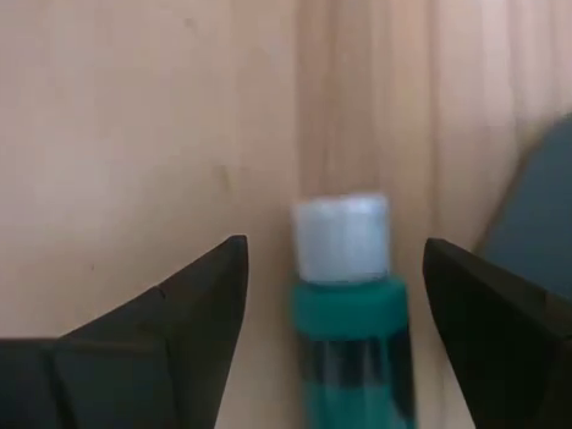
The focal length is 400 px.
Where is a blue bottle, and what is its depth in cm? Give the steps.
Position in the image: (351, 319)
Opposite edges: (295, 318), (407, 309)
Size in pixels = sqrt((407 - 295)^2 + (318 - 309)^2) = 112 px
True size ≈ 3.0 cm
Depth = focal length * true size / size in pixels = 400 * 3.0 / 112 = 10.7 cm
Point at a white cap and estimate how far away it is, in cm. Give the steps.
Position in the image: (340, 223)
Opposite edges: (296, 242), (388, 236)
Size in pixels = sqrt((388 - 296)^2 + (242 - 236)^2) = 92 px
True size ≈ 2.6 cm
Depth = focal length * true size / size in pixels = 400 * 2.6 / 92 = 11.3 cm
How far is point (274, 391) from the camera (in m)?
0.126
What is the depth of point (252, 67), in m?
0.122
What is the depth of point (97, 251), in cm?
11.1
